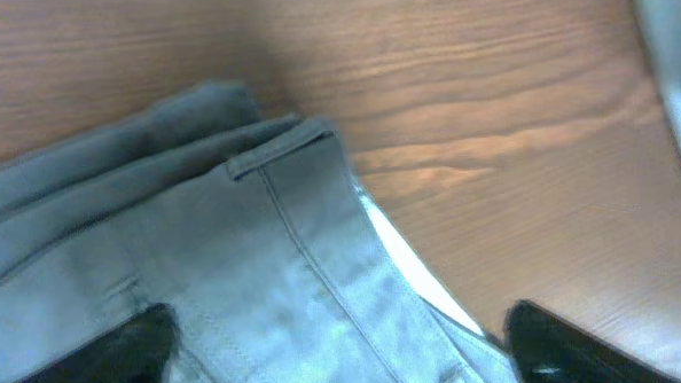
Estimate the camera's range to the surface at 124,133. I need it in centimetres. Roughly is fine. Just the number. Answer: 17
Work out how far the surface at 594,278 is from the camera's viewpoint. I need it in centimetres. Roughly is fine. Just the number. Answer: 27
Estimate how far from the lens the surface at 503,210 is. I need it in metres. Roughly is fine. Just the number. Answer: 0.25
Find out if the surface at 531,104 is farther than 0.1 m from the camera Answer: yes
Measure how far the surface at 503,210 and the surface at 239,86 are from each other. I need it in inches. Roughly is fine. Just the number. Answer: 7
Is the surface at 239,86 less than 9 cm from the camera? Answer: no
